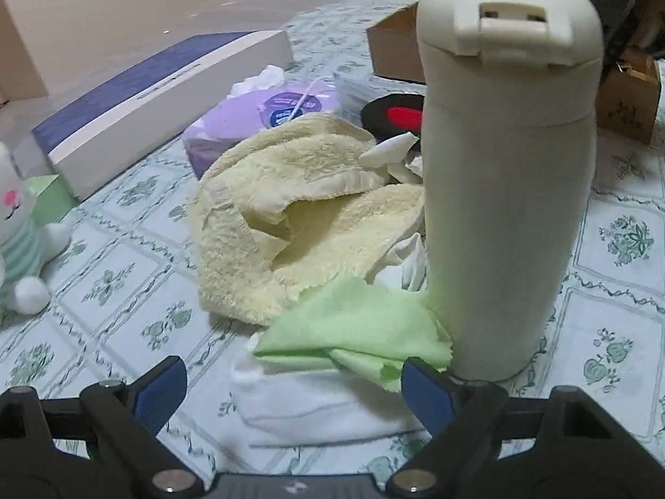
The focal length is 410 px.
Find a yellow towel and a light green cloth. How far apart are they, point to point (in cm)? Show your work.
Yellow towel: at (306, 228), depth: about 26.6 cm
Light green cloth: at (350, 330), depth: about 17.9 cm
Gap in the image plane: about 5.5 cm
Depth gap = 26.6 - 17.9 = 8.7 cm
Straight-line distance = sqrt(gap in the image plane^2 + depth gap^2) = sqrt(5.5^2 + 8.7^2) = 10.3 cm
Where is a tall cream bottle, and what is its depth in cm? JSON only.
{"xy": [505, 162], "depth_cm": 10.7}
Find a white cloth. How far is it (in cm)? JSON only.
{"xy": [306, 407], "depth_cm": 18.5}
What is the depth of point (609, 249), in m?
0.22
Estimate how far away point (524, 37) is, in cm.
7.8
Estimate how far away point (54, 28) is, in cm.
92.3
